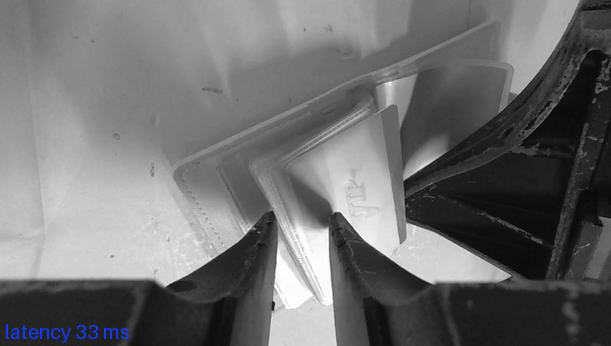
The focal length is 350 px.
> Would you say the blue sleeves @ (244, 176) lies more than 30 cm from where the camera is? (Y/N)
N.
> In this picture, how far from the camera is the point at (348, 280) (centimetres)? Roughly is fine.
8
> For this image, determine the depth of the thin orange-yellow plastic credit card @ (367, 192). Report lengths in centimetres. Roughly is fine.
15
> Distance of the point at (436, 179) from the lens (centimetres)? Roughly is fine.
16
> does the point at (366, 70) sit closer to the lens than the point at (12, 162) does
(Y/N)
N.
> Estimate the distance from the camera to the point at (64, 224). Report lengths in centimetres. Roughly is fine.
13
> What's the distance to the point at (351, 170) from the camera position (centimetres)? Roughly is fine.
15
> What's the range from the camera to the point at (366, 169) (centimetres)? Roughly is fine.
15
